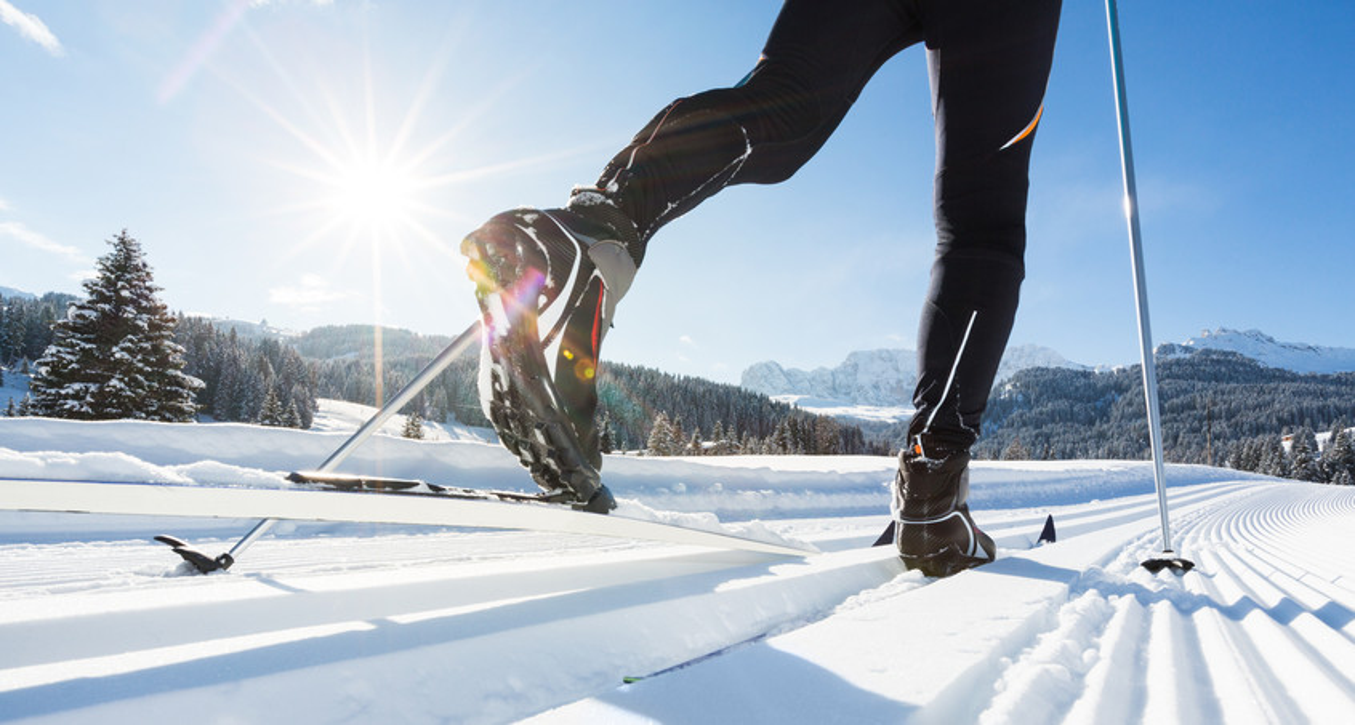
Q: Grasp planning: width of the pole shaft @ (375,424)? Measure in centimeters. Number only.
A: 1.8
Q: how long is the ski boot @ (551,333)
Measure in centimeters. Number only.
A: 29.4
